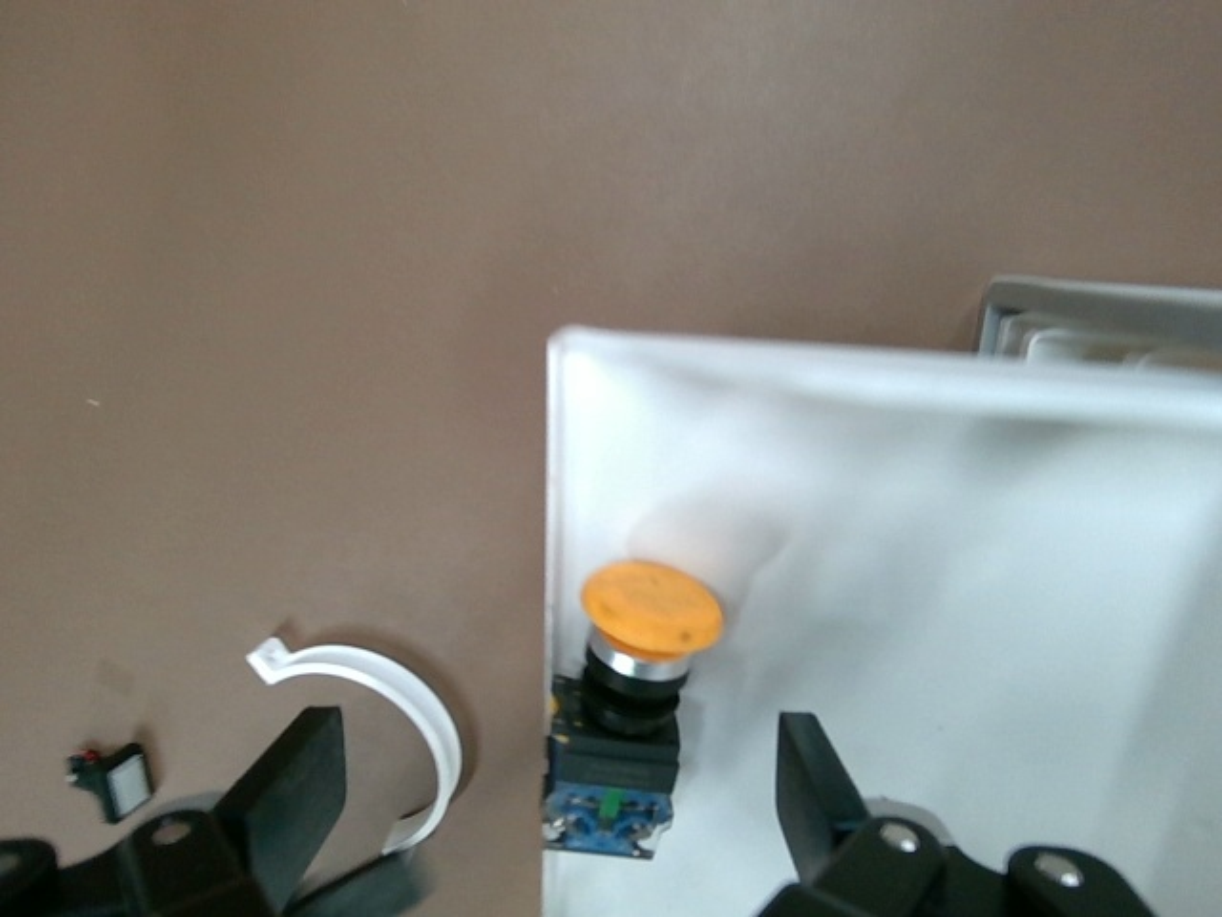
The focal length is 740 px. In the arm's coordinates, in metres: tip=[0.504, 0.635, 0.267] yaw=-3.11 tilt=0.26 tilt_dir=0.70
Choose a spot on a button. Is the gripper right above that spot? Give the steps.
Button: pixel (632, 717)
Where the gripper would land: (603, 644)
Gap right in the image ≈ 0.007 m
Gap up in the image ≈ -0.024 m
Image right, in the arm's axes = (cos(yaw), sin(yaw)) = (cos(-3.11), sin(-3.11)) = (-1.000, -0.032)
Image up, in the arm's axes = (-sin(yaw), cos(yaw)) = (0.032, -1.000)
Move = gap right × image right + gap up × image up = 0.007 × (-1.000, -0.032) + (-0.024) × (0.032, -1.000) = (-0.008, 0.024) m
Goal = tip + move = (0.504, 0.635) + (-0.008, 0.024) = (0.496, 0.659) m
Distance to move = √((-0.008)² + 0.024²) = 0.025 m
Lined up (within 0.02 m)? 0.025 ≥ 0.02, so no
